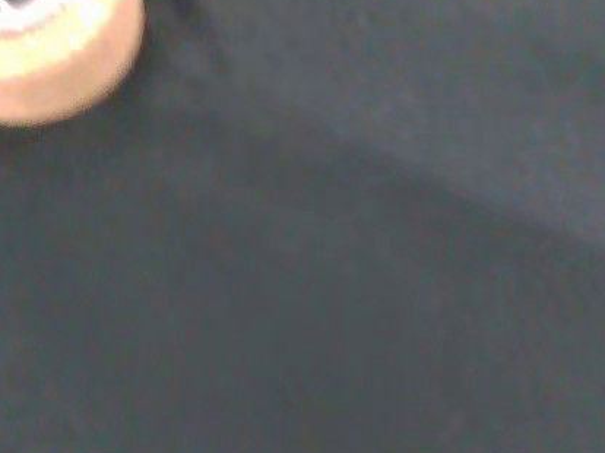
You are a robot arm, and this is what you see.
The distance from the camera to point 319,103 is 12.1 inches.
In this image, the depth of point 186,262 is roughly 11.3 inches.
The real-world distance between point 56,162 and point 423,291 is approximately 5.0 inches.
The range from the camera to point 76,66 is 11.1 inches.
Measured from the camera, point 56,162 is 11.6 inches away.
In camera coordinates, point 452,168 has a depth of 11.9 inches.
The direct distance between point 319,103 and point 452,168 works out to 2.0 inches.
